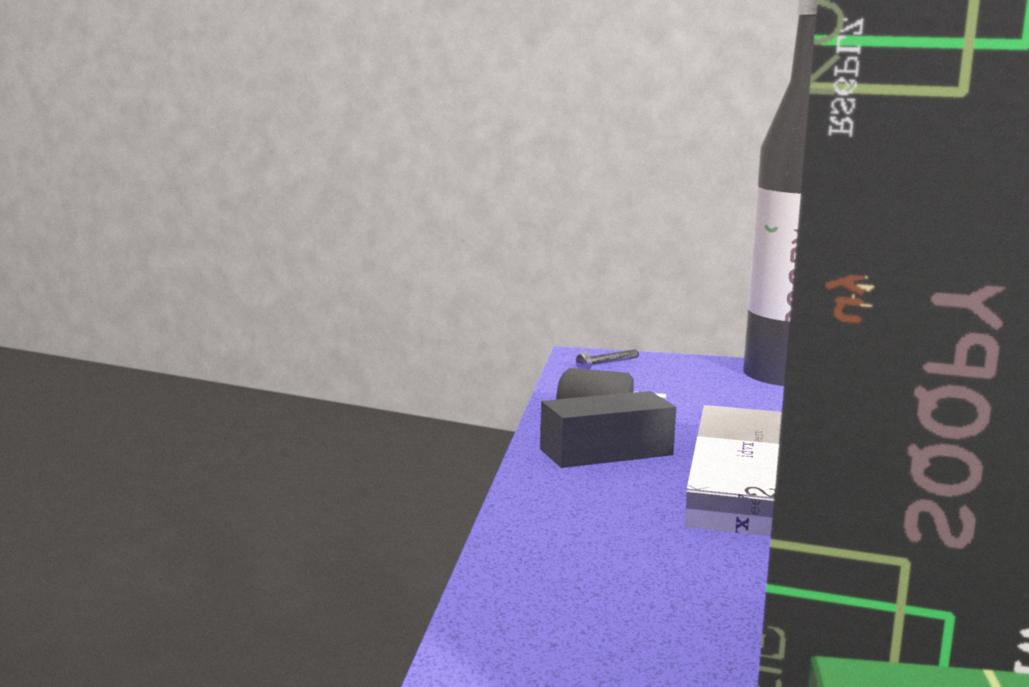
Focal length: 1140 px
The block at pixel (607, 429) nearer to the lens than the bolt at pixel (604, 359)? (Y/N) Y
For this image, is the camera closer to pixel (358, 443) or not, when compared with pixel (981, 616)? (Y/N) N
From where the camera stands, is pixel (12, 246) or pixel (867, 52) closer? pixel (867, 52)
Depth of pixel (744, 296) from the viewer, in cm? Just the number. 297
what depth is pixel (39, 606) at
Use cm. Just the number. 225
